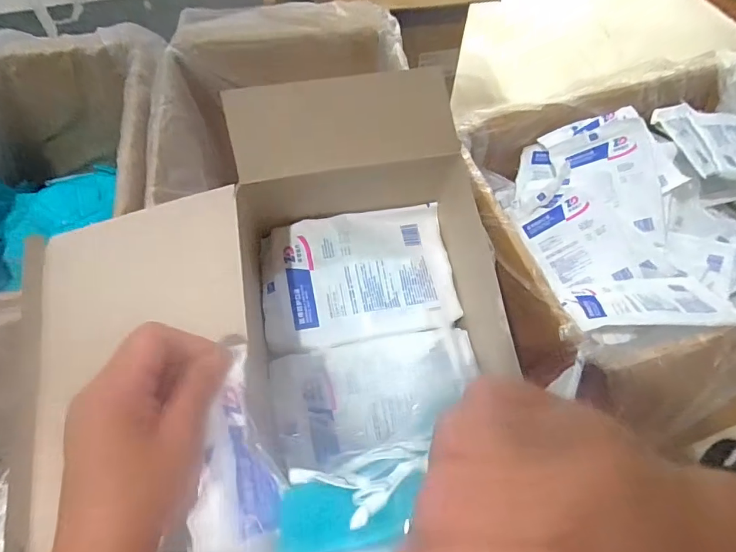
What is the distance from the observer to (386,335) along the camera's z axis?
15.66 inches

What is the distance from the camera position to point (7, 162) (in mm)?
919

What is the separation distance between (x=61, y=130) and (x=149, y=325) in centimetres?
95.0

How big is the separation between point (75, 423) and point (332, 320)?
0.232m

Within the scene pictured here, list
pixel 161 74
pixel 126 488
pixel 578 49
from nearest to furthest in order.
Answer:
1. pixel 126 488
2. pixel 161 74
3. pixel 578 49

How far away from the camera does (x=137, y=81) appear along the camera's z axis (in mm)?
746

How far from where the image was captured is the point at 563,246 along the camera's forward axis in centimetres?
65.1

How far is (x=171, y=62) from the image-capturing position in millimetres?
760

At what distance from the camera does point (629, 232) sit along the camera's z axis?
0.641 m

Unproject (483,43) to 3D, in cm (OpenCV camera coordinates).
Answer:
(51.9, -104.7, 194.8)

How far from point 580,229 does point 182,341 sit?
588 millimetres

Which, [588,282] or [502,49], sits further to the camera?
[502,49]

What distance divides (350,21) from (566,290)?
616 millimetres

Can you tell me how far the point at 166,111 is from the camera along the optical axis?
69.5 cm

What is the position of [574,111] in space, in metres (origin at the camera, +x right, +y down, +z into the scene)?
(0.352, -0.280, 0.743)

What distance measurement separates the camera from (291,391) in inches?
15.22

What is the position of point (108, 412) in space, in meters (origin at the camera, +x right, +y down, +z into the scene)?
(-0.125, 0.066, 0.205)

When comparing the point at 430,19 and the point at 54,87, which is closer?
the point at 54,87

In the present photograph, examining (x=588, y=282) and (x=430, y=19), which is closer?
(x=588, y=282)

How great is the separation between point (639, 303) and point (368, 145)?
16.79 inches

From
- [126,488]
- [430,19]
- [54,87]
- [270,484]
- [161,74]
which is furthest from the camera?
[430,19]

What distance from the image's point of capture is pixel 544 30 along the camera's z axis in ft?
6.150

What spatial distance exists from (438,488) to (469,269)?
32.0cm
